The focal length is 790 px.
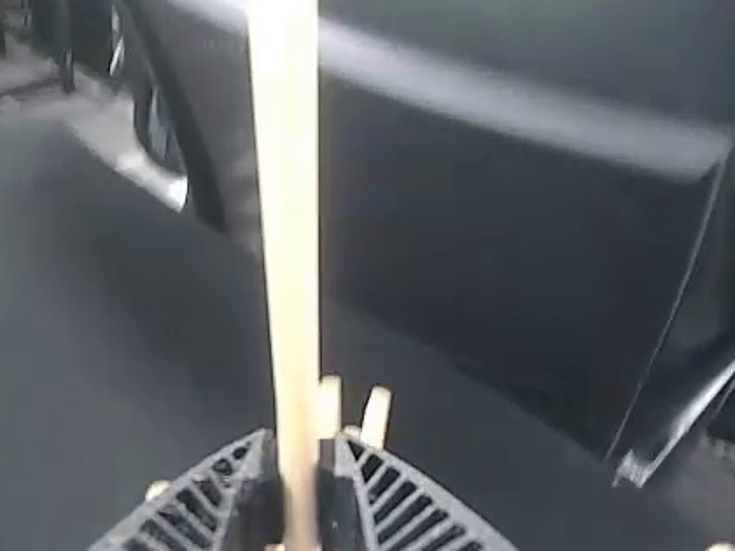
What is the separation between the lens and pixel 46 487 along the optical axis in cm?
33.4

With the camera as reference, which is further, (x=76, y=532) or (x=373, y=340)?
(x=373, y=340)

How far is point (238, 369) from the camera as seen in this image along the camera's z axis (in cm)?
40.1

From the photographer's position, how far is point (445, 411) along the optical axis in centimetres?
40.5

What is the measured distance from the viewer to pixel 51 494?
0.33m

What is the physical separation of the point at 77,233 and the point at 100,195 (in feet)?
0.13

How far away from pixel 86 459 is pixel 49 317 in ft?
0.30

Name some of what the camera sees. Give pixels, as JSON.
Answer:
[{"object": "wooden chopstick", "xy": [282, 242]}]

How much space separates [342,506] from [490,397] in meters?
0.31

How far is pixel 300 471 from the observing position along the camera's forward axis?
0.12 meters

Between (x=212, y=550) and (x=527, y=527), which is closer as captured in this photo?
(x=212, y=550)

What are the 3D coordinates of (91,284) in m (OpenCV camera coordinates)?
(-0.150, 0.005, 0.431)

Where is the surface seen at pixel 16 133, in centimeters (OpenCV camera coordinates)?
(-22.9, -9.2, 52.4)

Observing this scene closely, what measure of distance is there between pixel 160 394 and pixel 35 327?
0.08 meters

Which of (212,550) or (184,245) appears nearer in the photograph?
(212,550)

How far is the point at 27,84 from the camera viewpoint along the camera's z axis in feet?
6.30

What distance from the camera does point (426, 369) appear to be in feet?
1.39

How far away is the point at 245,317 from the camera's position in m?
0.43
